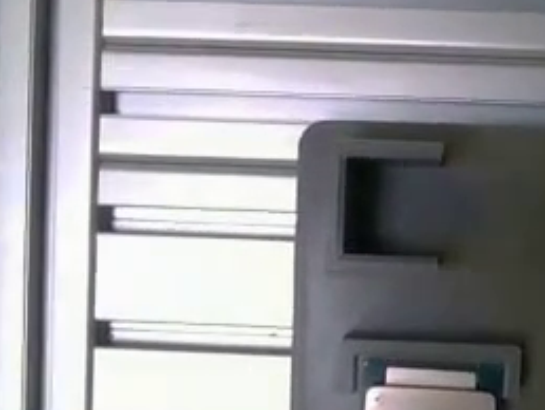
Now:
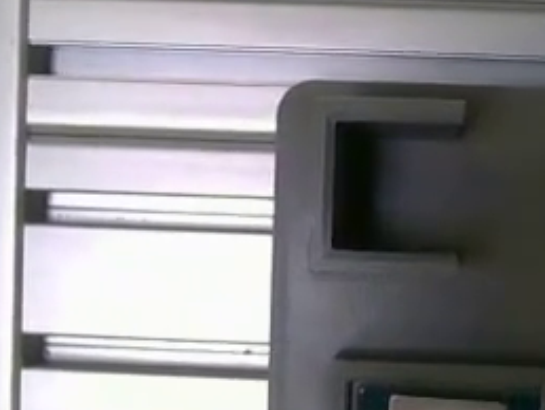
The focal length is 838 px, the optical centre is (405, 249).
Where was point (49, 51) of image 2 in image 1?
[116, 95]
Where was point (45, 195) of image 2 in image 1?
[112, 209]
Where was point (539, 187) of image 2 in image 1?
[505, 204]
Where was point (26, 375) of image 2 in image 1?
[97, 353]
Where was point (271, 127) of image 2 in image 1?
[294, 156]
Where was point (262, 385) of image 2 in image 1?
[287, 361]
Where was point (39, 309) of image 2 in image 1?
[107, 301]
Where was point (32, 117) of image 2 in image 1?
[103, 147]
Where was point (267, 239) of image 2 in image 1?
[290, 245]
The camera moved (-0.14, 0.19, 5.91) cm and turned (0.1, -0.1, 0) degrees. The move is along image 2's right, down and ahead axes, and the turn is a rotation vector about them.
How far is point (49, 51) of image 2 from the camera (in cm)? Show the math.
In image 1: (116, 95)
Lens distortion: small
Corrected for the turn = (116, 95) rotated by (-0.1, 0.1, 0) degrees = (118, 97)
Parallax in x = 118 - 49 = 69 px
Pixels from centre = 118 - 405 = -287 px
Depth = (focal length * move right - pixels from centre * move ahead) / parallax = (838 * (-0.14) - (-287) * 5.91) / 69 = (-117.32 - (-1696.17)) / 69 = 1578.85 / 69 = 22.9 cm
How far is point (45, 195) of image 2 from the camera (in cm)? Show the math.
In image 1: (112, 209)
Lens distortion: small
Corrected for the turn = (112, 209) rotated by (-0.1, 0.1, 0) degrees = (114, 210)
Parallax in x = 114 - 45 = 69 px
Pixels from centre = 114 - 405 = -291 px
Depth = (focal length * move right - pixels from centre * move ahead) / parallax = (838 * (-0.14) - (-291) * 5.91) / 69 = (-117.32 - (-1719.81)) / 69 = 1602.49 / 69 = 23.2 cm
